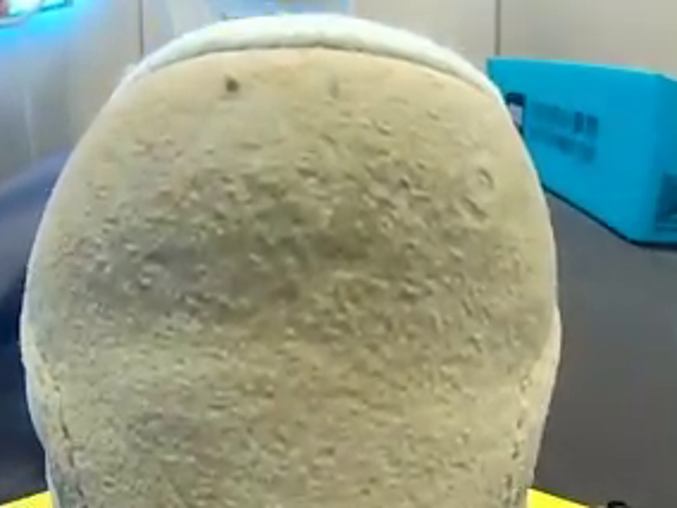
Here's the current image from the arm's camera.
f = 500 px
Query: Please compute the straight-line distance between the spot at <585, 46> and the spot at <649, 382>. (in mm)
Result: 1874
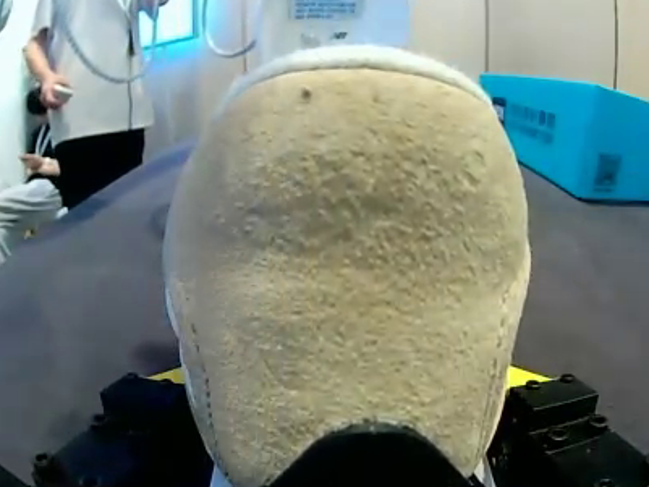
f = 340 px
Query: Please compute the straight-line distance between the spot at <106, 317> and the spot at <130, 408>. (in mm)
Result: 144
